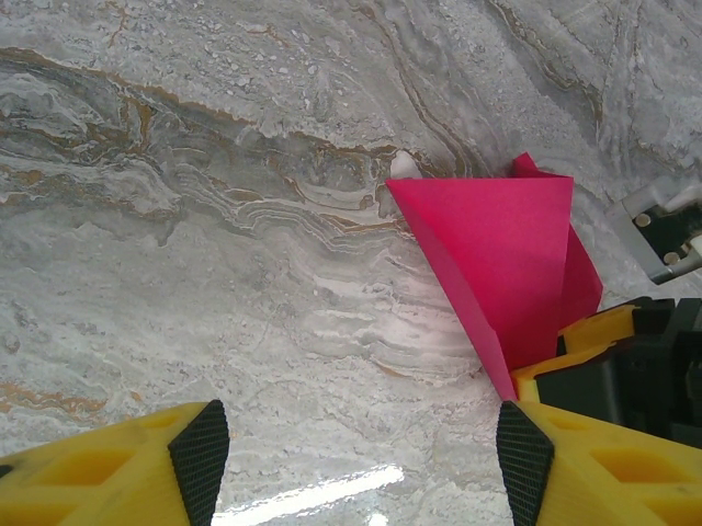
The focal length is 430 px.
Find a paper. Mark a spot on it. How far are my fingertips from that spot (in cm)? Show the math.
Where the fingertips would meet: pixel (362, 425), depth ≈ 9.3 cm
Paper: pixel (496, 241), depth ≈ 24.8 cm
Ahead = object depth − fingertip depth = 24.8 − 9.3 = 15.5 cm
Right of the fingertips ≈ 7.9 cm
Down from the fingertips ≈ -4.8 cm
Total distance = √(ahead² + right² + down²) = √(15.5² + 7.9² + (-4.8)²) = 18.0 cm
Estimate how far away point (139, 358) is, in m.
0.17
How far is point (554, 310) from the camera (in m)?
0.26
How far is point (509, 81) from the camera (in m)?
0.29
